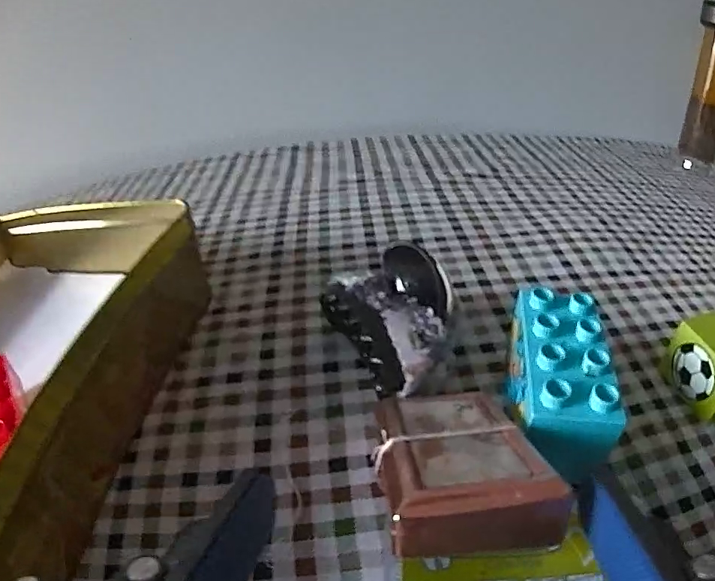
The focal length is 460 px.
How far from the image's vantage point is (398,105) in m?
0.424

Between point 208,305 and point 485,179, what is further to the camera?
point 485,179

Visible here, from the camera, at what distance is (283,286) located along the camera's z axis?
237 millimetres

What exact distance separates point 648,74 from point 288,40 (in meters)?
0.400

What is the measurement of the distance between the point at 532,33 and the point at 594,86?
100mm

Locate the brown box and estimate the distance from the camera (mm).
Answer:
[473,478], 93 mm

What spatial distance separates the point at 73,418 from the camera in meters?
0.128

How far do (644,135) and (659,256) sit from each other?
0.312 meters

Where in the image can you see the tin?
(87, 320)

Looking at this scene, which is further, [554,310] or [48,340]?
[48,340]

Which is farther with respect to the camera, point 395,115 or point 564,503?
point 395,115

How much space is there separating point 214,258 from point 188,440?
0.129 m

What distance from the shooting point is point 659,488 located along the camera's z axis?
12.8 centimetres

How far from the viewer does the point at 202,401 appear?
176mm

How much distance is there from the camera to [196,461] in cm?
15.4

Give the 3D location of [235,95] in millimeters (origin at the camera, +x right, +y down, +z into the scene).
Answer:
(-119, -185, 398)

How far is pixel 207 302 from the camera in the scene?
0.226 metres

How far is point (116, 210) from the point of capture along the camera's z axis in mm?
221

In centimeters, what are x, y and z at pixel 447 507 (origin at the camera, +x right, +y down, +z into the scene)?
(1.8, 4.4, 8.5)
